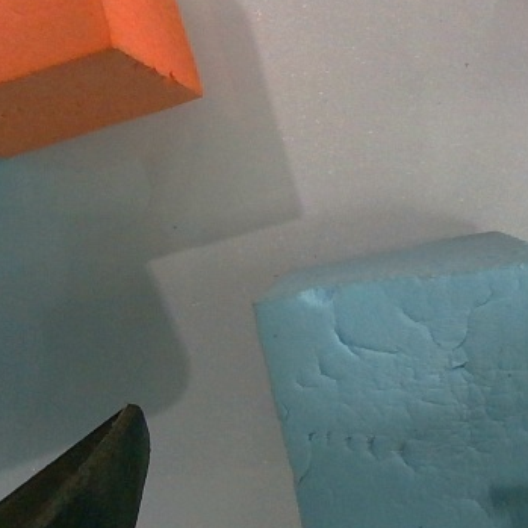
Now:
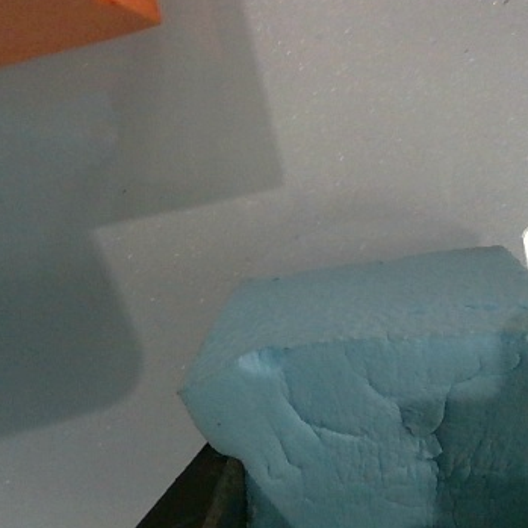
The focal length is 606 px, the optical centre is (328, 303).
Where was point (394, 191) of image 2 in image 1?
[391, 215]
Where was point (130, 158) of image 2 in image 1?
[179, 202]
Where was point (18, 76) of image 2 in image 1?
[89, 143]
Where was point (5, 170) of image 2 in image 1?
[77, 217]
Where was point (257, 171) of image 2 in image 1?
[281, 206]
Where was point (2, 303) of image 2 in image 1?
[72, 327]
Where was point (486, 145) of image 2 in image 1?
[462, 175]
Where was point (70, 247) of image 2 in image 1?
[130, 277]
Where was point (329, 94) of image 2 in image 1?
[335, 143]
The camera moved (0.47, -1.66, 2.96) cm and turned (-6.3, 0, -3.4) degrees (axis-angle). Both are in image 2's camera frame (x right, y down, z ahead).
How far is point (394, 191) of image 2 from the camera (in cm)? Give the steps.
Same point in image 1: (391, 215)
Lens distortion: small
Corrected for the turn = (391, 215) rotated by (6.3, 0, 3.4) degrees = (400, 150)
Disparity in y = 150 - 191 = -41 px
Pixels from centre = 150 - 303 = -153 px
Depth = (focal length * move down - pixels from centre * move ahead) / disparity = (606 * (-1.66) - (-153) * 2.96) / (-41) = (-1005.96 - (-452.88)) / (-41) = -553.08 / (-41) = 13.5 cm
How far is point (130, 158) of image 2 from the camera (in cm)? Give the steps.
Same point in image 1: (179, 202)
Lens distortion: small
Corrected for the turn = (179, 202) rotated by (6.3, 0, 3.4) degrees = (184, 123)
Disparity in x = 184 - 130 = 54 px
Pixels from centre = 184 - 328 = -144 px
Depth = (focal length * move right - pixels from centre * move ahead) / disparity = (606 * 0.47 - (-144) * 2.96) / 54 = (284.82 - (-426.24)) / 54 = 711.06 / 54 = 13.2 cm
